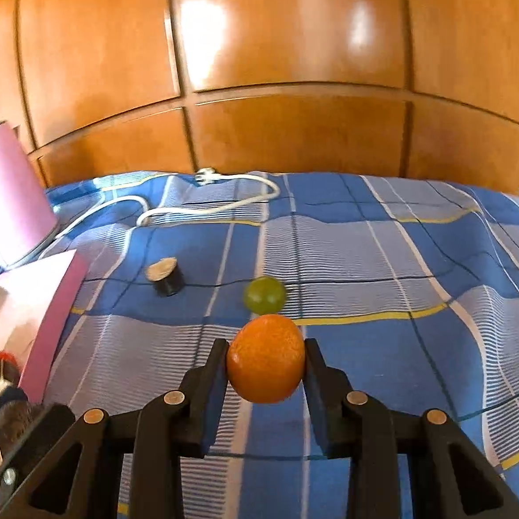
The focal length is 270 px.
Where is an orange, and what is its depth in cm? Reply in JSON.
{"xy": [266, 352], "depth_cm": 10.2}
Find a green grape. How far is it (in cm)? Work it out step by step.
Location: (264, 297)
Edges: (244, 295), (286, 295)
Size in pixels = 286 - 244 = 42 px
Physical size ≈ 3.3 cm
Distance from the camera = focal length * physical size / size in pixels = 270 * 3.3 / 42 = 21.2 cm
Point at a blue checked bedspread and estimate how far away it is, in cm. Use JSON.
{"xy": [443, 295], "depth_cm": 21.4}
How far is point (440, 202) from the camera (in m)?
0.354
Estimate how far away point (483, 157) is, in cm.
40.0
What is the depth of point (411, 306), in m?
0.212
